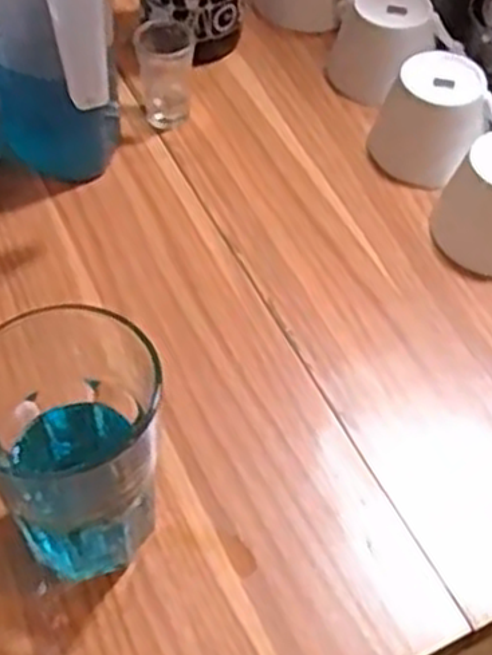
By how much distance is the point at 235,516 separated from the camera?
20.40 inches

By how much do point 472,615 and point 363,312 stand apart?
197 millimetres

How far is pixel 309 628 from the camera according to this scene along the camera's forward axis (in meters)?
0.482

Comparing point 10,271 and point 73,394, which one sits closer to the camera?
point 73,394

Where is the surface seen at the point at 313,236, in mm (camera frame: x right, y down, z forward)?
(46, -62, 637)

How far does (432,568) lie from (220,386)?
159 mm

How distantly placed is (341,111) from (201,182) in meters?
0.138

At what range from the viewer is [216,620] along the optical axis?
0.485 metres

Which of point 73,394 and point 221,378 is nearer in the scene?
point 73,394

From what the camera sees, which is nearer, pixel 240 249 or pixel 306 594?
pixel 306 594

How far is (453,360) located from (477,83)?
20.9 cm

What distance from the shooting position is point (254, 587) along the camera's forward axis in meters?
0.495

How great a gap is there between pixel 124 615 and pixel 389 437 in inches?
6.90

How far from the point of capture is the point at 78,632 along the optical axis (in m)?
0.480

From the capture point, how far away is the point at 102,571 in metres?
0.493

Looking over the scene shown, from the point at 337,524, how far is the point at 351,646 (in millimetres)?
65

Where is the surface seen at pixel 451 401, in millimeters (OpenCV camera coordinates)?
(122, 44, 561)

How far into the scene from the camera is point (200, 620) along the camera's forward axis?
485 millimetres

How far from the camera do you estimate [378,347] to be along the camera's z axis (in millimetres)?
585

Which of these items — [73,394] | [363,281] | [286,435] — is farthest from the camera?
[363,281]

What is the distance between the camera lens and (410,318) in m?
0.596

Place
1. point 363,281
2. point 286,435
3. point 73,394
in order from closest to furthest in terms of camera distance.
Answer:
point 73,394 → point 286,435 → point 363,281

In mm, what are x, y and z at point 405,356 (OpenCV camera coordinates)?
(98, 18, 579)
